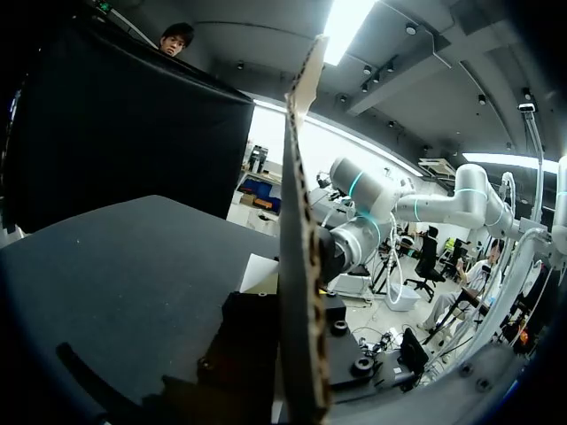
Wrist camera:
Q1. If you measured from the camera, would the surface at <345, 146> or the surface at <136, 237> be closer?
A1. The surface at <136, 237>.

Q2. How far does the surface at <190, 220> lie from the point of view of this shot?
A2. 0.59m.

Q3. What's the z-distance of the surface at <405, 141> from the camera?
A3. 4.28m.

Q4. From the viewpoint of this shot, is the surface at <192, 327> under 0.43m away? (yes/no)
A4. Yes.

Q5. Is the surface at <290, 81> more distant from the camera than 8m? (yes/no)
A5. No.

Q6. Find out if the surface at <382, 88> is farther than 4m from the camera
(yes/no)
A6. No.

Q7. Compute the norm of the vector from the surface at <345, 146> to the surface at <405, 141>.
A7. 1.83m.

Q8. Estimate the distance that separates the surface at <136, 237> and the surface at <192, 327>.
A8. 0.29m.

